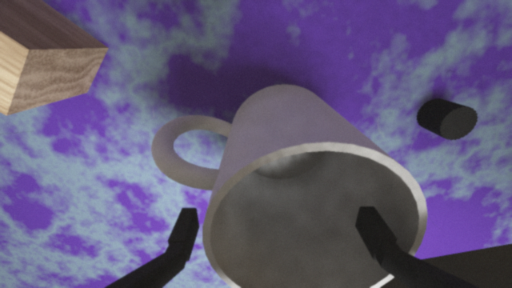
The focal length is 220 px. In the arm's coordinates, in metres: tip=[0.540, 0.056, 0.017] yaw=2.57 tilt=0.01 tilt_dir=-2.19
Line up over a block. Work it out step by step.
Block: pixel (43, 56)
Spot straight below the gripper: (268, 144)
Offset right in the image ≈ -0.118 m
Offset up in the image ≈ 0.070 m
Image right, in the arm's axes = (cos(yaw), sin(yaw)) = (cos(2.57), sin(2.57)) = (-0.841, 0.541)
Image up, in the arm's axes = (-sin(yaw), cos(yaw)) = (-0.541, -0.841)
Move = offset right × image right + offset up × image up = -0.118 × (-0.841, 0.541) + 0.070 × (-0.541, -0.841) = (0.061, -0.123) m
Target = tip + move = (0.540, 0.056) + (0.061, -0.123) = (0.601, -0.067) m
Length of the move = √(0.061² + (-0.123)²) = 0.137 m
Lined up before moving (within 0.02 m)? 0.137 ≥ 0.02, so no
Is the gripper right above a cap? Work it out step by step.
Cap: pixel (446, 118)
Spot straight below the gripper: (268, 144)
Offset right in the image ≈ 0.123 m
Offset up in the image ≈ 0.028 m
Image right, in the arm's axes = (cos(yaw), sin(yaw)) = (cos(2.57), sin(2.57)) = (-0.841, 0.541)
Image up, in the arm's axes = (-sin(yaw), cos(yaw)) = (-0.541, -0.841)
Move = offset right × image right + offset up × image up = 0.123 × (-0.841, 0.541) + 0.028 × (-0.541, -0.841) = (-0.119, 0.043) m
Target = tip + move = (0.540, 0.056) + (-0.119, 0.043) = (0.421, 0.099) m
Length of the move = √((-0.119)² + 0.043²) = 0.127 m
Lined up (within 0.02 m)? 0.127 ≥ 0.02, so no
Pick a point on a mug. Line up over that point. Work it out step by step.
Mug: pixel (294, 194)
Spot straight below the gripper: (268, 144)
Offset right in the image ≈ 0.021 m
Offset up in the image ≈ -0.034 m
Image right, in the arm's axes = (cos(yaw), sin(yaw)) = (cos(2.57), sin(2.57)) = (-0.841, 0.541)
Image up, in the arm's axes = (-sin(yaw), cos(yaw)) = (-0.541, -0.841)
Move = offset right × image right + offset up × image up = 0.021 × (-0.841, 0.541) + (-0.034) × (-0.541, -0.841) = (0.001, 0.040) m
Target = tip + move = (0.540, 0.056) + (0.001, 0.040) = (0.541, 0.096) m
Length of the move = √(0.001² + 0.040²) = 0.040 m
Lined up before moving (within 0.02 m)? 0.040 ≥ 0.02, so no
